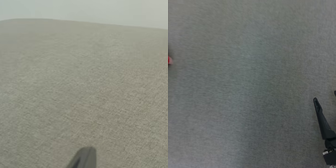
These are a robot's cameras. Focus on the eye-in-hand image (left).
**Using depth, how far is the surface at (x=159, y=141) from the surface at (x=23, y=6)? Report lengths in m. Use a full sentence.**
The surface at (x=23, y=6) lies at a distance from the surface at (x=159, y=141) of about 0.760 metres.

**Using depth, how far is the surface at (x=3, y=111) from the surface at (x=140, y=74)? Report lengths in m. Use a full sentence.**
The surface at (x=140, y=74) lies at a distance from the surface at (x=3, y=111) of about 0.116 metres.

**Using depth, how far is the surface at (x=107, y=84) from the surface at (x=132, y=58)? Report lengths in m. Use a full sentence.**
The surface at (x=132, y=58) lies at a distance from the surface at (x=107, y=84) of about 0.051 metres.

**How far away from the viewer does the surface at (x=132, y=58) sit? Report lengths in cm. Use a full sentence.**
The distance between the lens and the surface at (x=132, y=58) is 27.2 centimetres.

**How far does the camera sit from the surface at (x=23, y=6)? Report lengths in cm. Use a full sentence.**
The surface at (x=23, y=6) appears at a camera distance of 85.5 centimetres.

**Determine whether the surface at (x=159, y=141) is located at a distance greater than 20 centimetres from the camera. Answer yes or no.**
no

